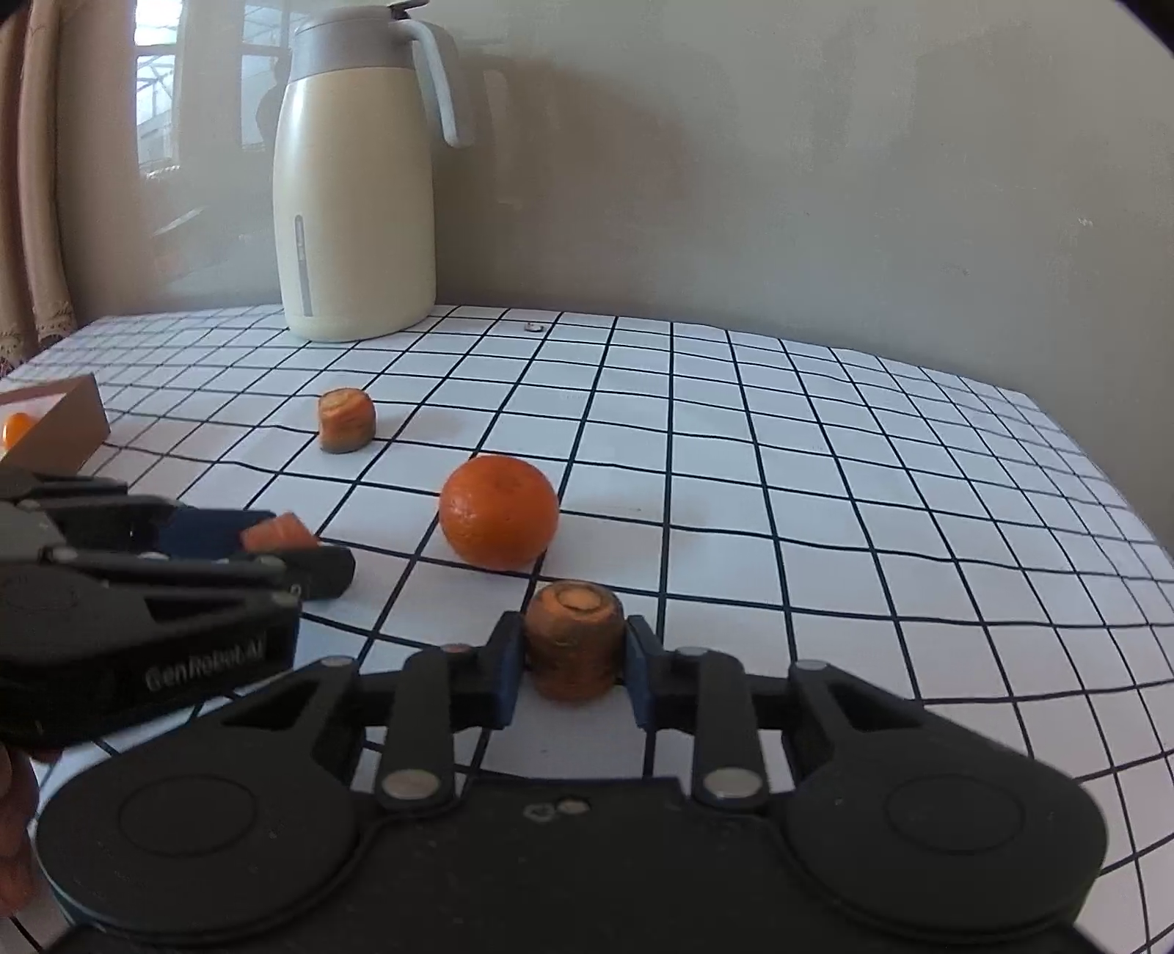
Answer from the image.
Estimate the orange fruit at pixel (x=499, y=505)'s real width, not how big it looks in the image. 4.3 cm.
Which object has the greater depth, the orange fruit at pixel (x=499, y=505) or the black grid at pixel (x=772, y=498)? The black grid.
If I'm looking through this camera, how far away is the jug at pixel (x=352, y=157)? 31.0 cm.
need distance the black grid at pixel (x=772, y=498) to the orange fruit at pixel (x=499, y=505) 13.5 cm.
